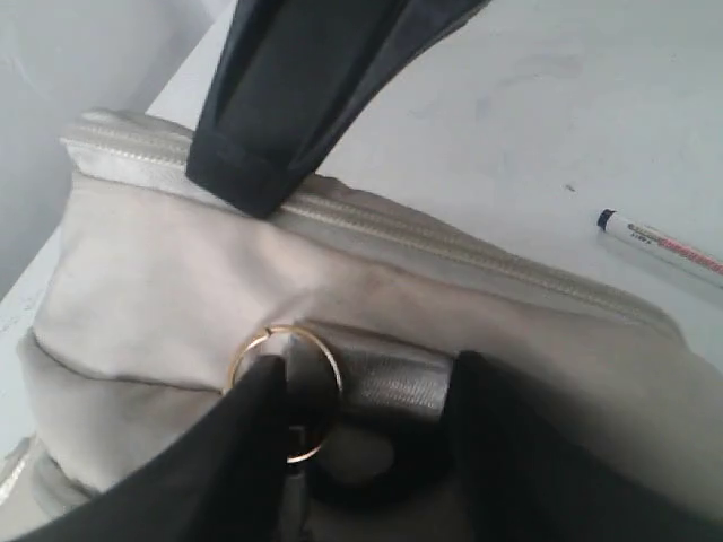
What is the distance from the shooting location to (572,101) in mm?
415

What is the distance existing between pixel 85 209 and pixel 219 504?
94 millimetres

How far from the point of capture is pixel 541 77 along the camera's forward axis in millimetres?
440

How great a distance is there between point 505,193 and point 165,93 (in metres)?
0.400

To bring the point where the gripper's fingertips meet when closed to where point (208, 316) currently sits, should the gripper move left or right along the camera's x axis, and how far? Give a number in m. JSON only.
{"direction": "left", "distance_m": 0.037}

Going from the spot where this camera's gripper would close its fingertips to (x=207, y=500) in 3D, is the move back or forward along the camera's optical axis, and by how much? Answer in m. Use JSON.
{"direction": "back", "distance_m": 0.052}

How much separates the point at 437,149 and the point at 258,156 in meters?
0.328

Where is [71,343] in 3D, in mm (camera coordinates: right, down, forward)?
(-73, 25, 142)

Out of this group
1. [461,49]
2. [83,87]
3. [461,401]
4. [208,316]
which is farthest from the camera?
[83,87]

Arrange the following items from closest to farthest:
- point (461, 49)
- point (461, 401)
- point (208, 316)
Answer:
point (461, 401) < point (208, 316) < point (461, 49)

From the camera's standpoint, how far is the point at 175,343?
135 millimetres

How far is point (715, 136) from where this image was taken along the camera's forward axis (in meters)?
0.358

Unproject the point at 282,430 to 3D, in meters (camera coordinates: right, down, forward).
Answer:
(-0.015, 0.037, 0.111)

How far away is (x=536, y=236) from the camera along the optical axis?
0.357 metres

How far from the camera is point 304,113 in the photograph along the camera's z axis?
11.4 cm

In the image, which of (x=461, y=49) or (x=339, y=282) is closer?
(x=339, y=282)

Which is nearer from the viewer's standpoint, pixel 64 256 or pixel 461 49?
pixel 64 256

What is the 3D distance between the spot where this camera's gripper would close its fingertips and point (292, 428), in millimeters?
18

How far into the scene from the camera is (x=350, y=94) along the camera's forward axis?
0.369 feet

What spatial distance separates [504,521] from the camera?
0.082m

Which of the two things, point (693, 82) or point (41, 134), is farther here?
point (41, 134)

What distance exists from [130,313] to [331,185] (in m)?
0.059

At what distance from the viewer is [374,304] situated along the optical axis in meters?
0.119

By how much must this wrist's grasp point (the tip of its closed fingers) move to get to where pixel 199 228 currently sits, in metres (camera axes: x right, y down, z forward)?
(-0.039, -0.036, 0.009)

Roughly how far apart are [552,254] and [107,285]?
0.276m

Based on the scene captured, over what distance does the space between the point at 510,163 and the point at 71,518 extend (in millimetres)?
375

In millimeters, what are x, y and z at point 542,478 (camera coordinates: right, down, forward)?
(24, 30, 72)
